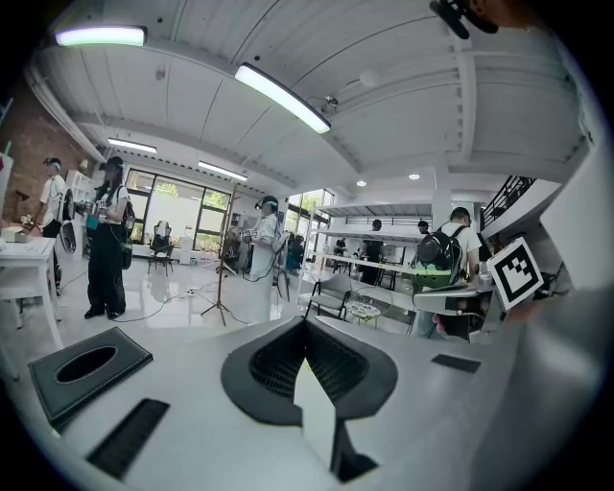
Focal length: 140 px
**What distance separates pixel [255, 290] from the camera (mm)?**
1483 mm

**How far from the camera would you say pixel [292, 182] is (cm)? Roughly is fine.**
375 cm

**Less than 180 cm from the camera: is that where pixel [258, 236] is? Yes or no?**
yes

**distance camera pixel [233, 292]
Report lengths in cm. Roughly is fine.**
251 cm

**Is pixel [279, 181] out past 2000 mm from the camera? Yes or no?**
yes

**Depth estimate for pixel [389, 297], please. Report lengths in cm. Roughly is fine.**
161 cm

